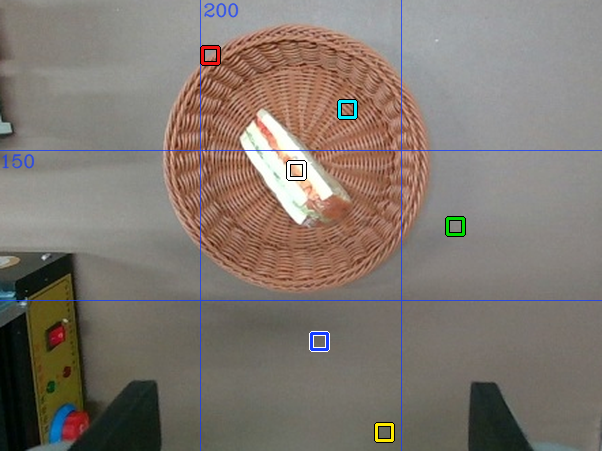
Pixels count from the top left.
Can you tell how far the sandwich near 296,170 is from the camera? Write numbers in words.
Five hundred forty millimetres

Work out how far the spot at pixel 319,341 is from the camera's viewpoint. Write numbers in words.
Six hundred eighty-six millimetres

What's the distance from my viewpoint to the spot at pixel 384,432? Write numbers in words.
Seven hundred six millimetres

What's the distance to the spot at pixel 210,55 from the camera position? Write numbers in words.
Five hundred seventy-four millimetres

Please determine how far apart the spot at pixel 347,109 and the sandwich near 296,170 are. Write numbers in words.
One hundred nineteen millimetres

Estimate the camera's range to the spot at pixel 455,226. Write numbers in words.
Six hundred thirty-nine millimetres

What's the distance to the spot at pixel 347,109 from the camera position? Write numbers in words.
Six hundred seven millimetres

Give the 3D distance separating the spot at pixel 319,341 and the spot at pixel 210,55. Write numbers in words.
Three hundred seventy millimetres

